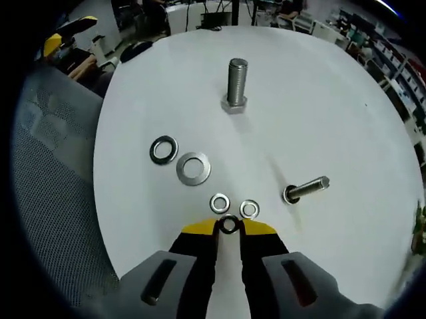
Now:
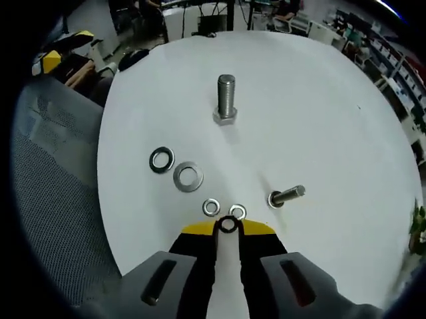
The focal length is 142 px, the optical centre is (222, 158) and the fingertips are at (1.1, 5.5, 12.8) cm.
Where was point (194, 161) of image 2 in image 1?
[200, 152]
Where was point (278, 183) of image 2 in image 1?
[292, 177]
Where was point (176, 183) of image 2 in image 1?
[180, 176]
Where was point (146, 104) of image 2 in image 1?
[148, 93]
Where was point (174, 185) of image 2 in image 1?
[177, 178]
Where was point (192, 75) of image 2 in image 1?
[197, 65]
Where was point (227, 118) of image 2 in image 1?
[236, 106]
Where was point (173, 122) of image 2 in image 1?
[177, 111]
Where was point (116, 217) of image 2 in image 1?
[112, 213]
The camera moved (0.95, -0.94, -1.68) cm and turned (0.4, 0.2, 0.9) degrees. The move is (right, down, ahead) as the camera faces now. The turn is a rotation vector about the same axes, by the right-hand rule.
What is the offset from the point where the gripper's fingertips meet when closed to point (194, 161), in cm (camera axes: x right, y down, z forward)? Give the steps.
Match in image 1: (200, 152)
Lens distortion: small
With the camera's turn undone = (200, 152) rotated by (-0.4, -0.2, -0.9) degrees = (199, 153)
Parallax in y = 153 - 161 = -8 px, too small to triangulate
Depth by eye ≈ 16.7 cm
Right of the camera = (x - centre x) · depth / focal length = (194 - 222) · 16.7 / 142 = -3.3 cm
Down from the camera = (y - centre y) · depth / focal length = (161 - 158) · 16.7 / 142 = 0.4 cm
Offset = (right, down, depth) - fingertips = (-3.3, 0.4, 16.7) - (1.1, 5.5, 12.8) = (-4.4, -5.1, 3.9) cm
Between the fingers? no
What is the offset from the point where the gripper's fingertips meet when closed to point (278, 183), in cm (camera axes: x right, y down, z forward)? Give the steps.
Match in image 1: (292, 177)
Lens distortion: too large to triangulate
Depth by eye ≈ 15.6 cm
Right of the camera ≈ 6.5 cm
Down from the camera ≈ 2.9 cm
Offset = (right, down, depth) - fingertips = (6.5, 2.9, 15.6) - (1.1, 5.5, 12.8) = (5.4, -2.6, 2.8) cm
Between the fingers? no
